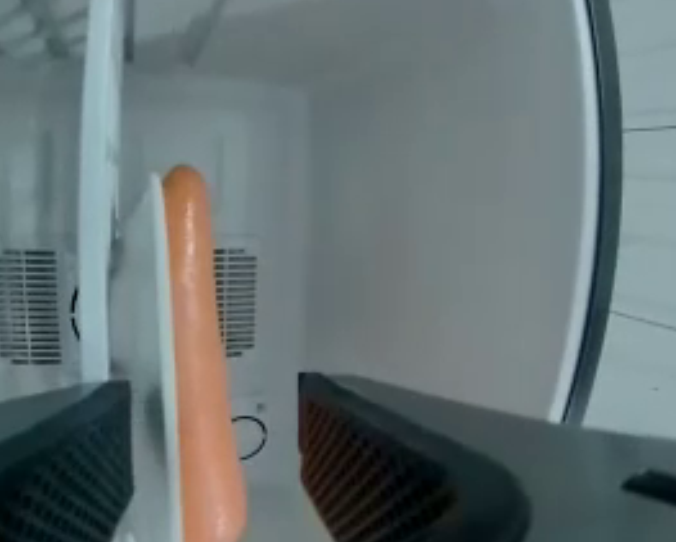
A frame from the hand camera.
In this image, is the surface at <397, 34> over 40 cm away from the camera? nope
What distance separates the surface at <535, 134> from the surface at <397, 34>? approx. 9.2 cm
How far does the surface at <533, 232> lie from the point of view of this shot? approx. 14.7 cm
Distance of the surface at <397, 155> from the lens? approx. 20.5 cm
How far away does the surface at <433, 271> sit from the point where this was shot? approx. 19.3 cm
